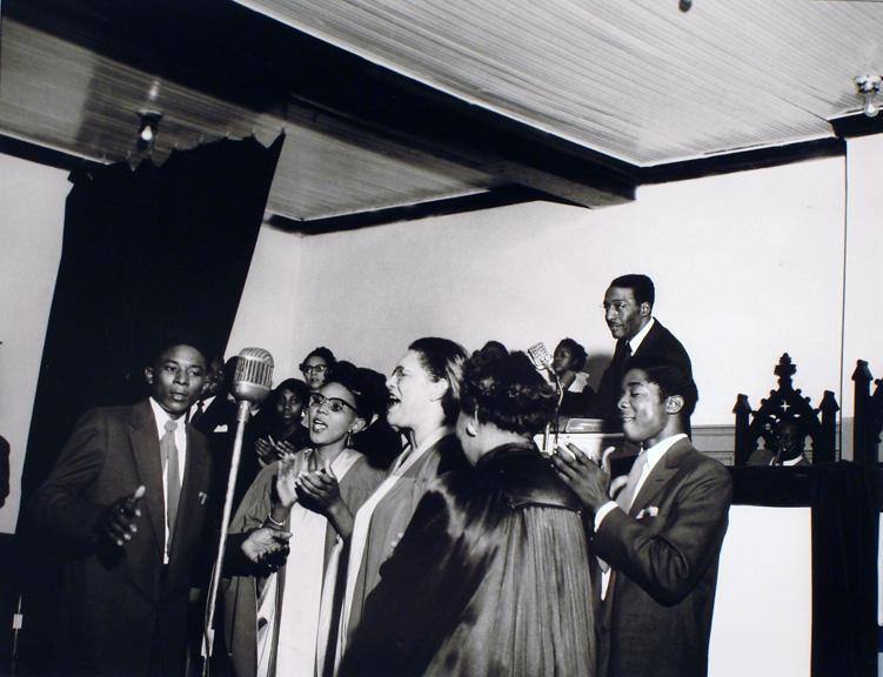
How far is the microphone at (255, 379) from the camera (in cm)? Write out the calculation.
Opposite edges: (253, 347), (253, 404)
Actual size across the line of sight ≈ 17.9 cm
Size in pixels = 404 − 347 = 57 px
Focal length ≈ 1040 px
Depth = focal length × actual size ÷ size in pixels = 1040 × 17.9 ÷ 57 = 326.6 cm
